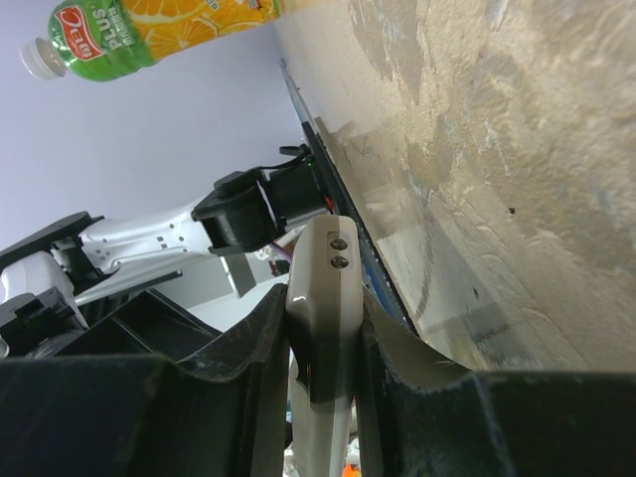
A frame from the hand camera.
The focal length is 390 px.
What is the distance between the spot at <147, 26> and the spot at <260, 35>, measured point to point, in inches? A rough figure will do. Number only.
13
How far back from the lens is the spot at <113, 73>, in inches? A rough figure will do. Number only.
13
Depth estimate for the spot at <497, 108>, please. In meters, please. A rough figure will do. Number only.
0.06
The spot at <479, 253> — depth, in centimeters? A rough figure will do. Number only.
9
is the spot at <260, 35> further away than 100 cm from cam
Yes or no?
No.
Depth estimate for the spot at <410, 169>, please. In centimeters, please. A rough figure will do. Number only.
13
